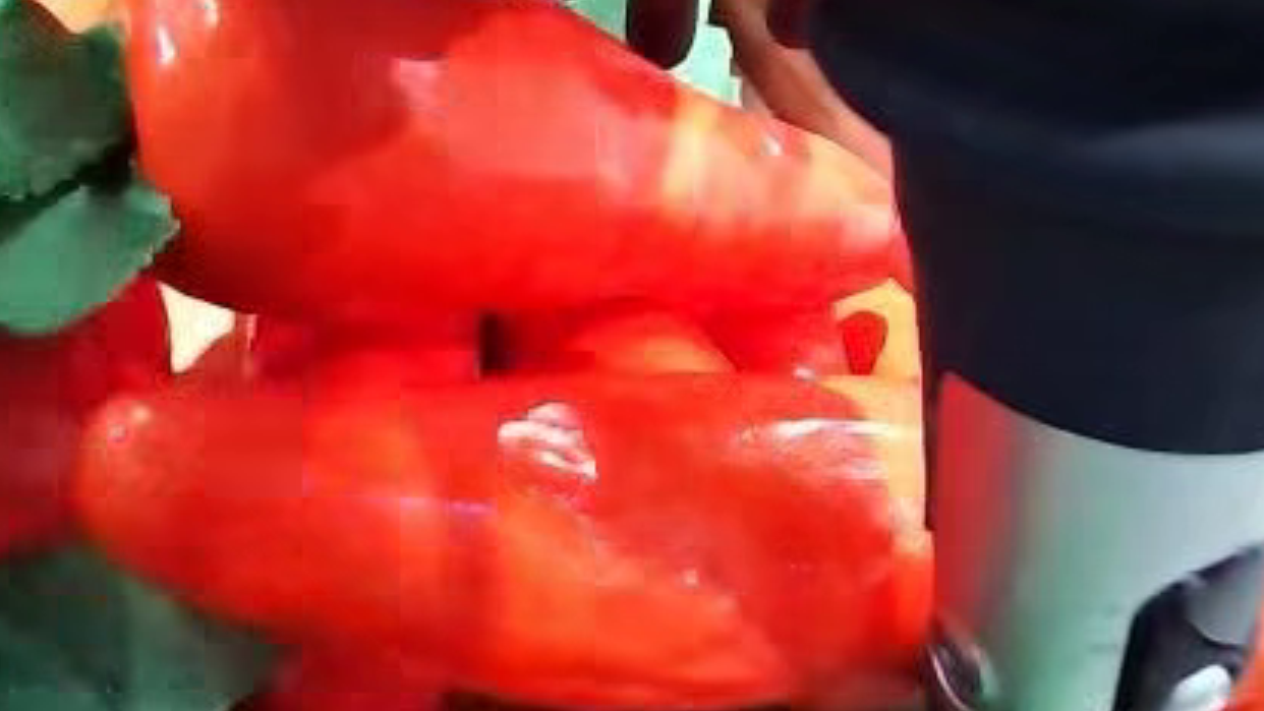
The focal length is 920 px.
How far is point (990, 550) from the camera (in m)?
0.075
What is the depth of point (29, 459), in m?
0.091
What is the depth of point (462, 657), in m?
0.090
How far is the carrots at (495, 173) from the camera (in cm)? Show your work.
True size ≈ 3.7 cm
Endpoints: (447, 320), (552, 1)
Size in pixels = √((552 − 447)² + (320 − 1)²) = 336 px
Depth = focal length × true size ÷ size in pixels = 920 × 3.7 ÷ 336 = 10.1 cm
